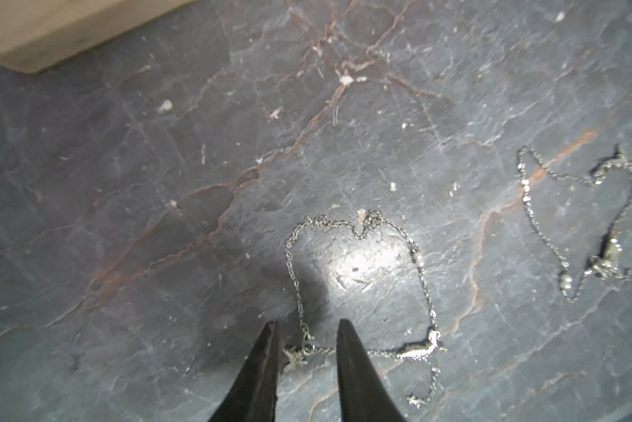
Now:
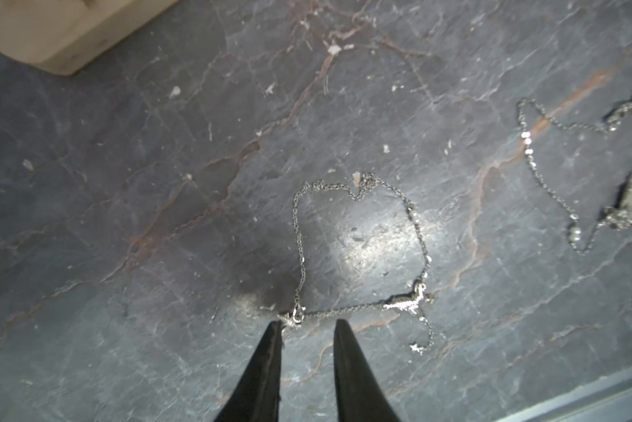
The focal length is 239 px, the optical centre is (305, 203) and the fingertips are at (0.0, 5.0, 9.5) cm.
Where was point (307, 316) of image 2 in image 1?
[299, 365]
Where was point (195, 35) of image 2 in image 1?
[195, 47]
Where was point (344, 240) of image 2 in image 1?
[344, 282]
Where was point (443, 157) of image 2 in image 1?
[449, 199]
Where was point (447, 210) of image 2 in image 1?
[450, 253]
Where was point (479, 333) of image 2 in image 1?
[476, 383]
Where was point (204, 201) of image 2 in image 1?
[189, 232]
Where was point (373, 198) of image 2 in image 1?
[377, 237]
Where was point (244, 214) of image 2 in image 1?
[235, 250]
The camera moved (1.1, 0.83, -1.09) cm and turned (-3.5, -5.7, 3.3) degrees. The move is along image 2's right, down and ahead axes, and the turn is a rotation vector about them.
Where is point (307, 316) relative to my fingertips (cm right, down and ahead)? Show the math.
In image 1: (299, 365)
Lens distortion: small
Corrected for the turn = (299, 365) rotated by (3.5, 5.7, -3.3) degrees = (331, 345)
Shift in y = 345 - 316 = 29 px
Pixels from centre = 345 - 203 = 142 px
Depth = (focal length · move down - pixels from centre · move ahead) / shift = (239 · 0.83 - 142 · (-1.09)) / 29 = (198.37 - (-154.78)) / 29 = 353.15 / 29 = 12.2 cm
Right of the camera ≈ 0.1 cm
Down from the camera ≈ 5.4 cm
From the fingertips = (right, down, depth) - fingertips = (0.1, 5.4, 12.2) - (0.0, 5.0, 9.5) = (0.1, 0.4, 2.7) cm
Between the fingers? no
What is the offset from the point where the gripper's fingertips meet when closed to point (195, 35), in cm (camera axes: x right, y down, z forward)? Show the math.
In image 1: (195, 47)
Lens distortion: small
Corrected for the turn = (195, 47) rotated by (3.5, 5.7, -3.3) degrees = (210, 39)
Shift in x = 210 - 195 = 15 px
Pixels from centre = 210 - 305 = -95 px
Depth = (focal length · move right - pixels from centre · move ahead) / shift = (239 · 1.1 - (-95) · (-1.09)) / 15 = (262.9 - 103.55) / 15 = 159.35 / 15 = 10.6 cm
Right of the camera ≈ -4.9 cm
Down from the camera ≈ -7.0 cm
From the fingertips = (right, down, depth) - fingertips = (-4.9, -7.0, 10.6) - (0.0, 5.0, 9.5) = (-4.9, -12.0, 1.1) cm
Between the fingers? no
